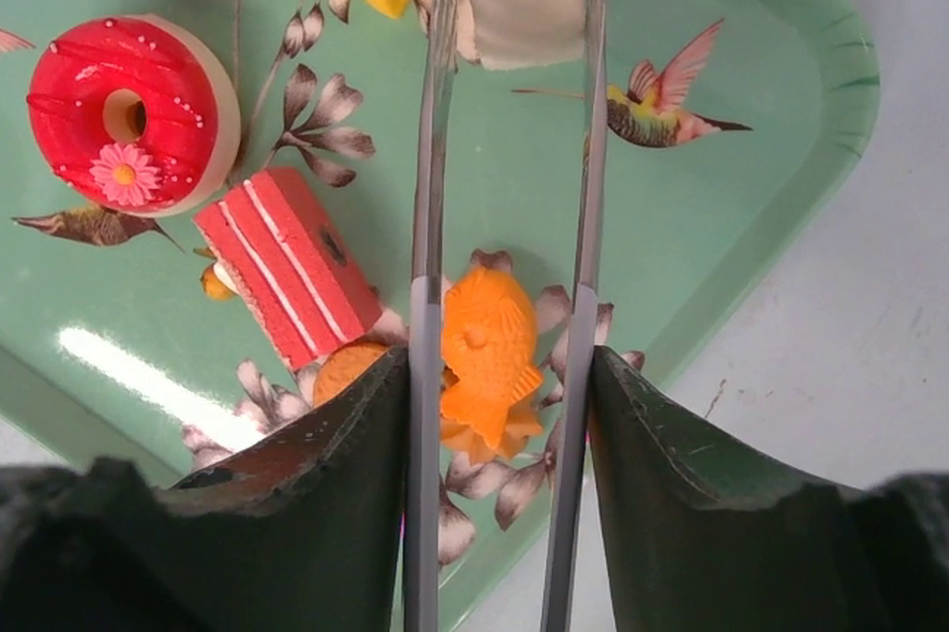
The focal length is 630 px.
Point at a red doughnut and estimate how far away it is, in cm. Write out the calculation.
Pixel: (132, 98)
Opposite edges: (30, 116), (239, 116)
Apparent size = 239 - 30 = 209 px
True size ~ 6.7 cm
Depth = focal length * true size / apparent size = 630 * 6.7 / 209 = 20.2 cm
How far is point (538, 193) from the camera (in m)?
0.23
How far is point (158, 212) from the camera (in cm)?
22.7
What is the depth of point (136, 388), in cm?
25.9
